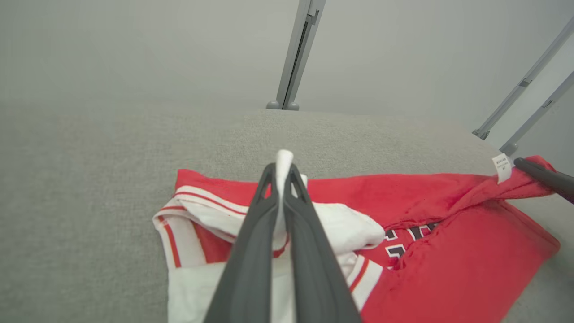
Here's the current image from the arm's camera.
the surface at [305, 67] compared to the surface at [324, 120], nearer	The surface at [324, 120]
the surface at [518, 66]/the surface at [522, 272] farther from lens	The surface at [518, 66]
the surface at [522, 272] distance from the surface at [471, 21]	81.6 centimeters
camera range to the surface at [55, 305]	11.8 centimeters
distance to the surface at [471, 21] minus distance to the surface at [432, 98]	-18.4 centimeters
